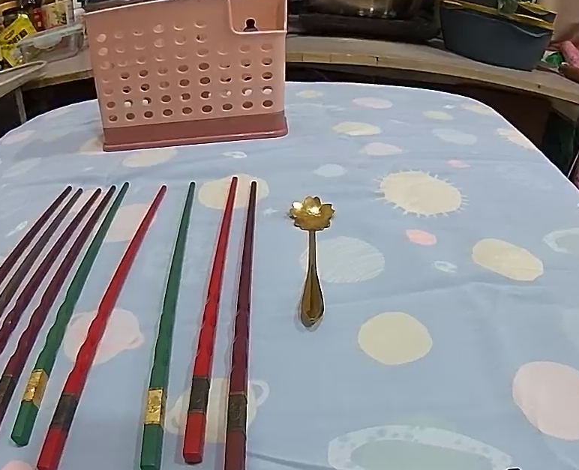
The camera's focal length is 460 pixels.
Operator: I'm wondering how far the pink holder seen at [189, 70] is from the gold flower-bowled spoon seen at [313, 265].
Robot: 25.0 centimetres.
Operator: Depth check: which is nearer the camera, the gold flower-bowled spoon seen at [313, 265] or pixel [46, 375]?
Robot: Pixel [46, 375].
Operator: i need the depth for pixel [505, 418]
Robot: 17.3 centimetres.
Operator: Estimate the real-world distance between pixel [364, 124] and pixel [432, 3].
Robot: 67.5 centimetres.
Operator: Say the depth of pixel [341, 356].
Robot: 20.7 centimetres.
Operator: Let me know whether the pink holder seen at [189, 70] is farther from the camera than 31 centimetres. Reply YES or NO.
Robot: YES.
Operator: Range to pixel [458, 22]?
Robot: 79.1 centimetres.
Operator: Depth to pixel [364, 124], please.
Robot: 48.3 centimetres.
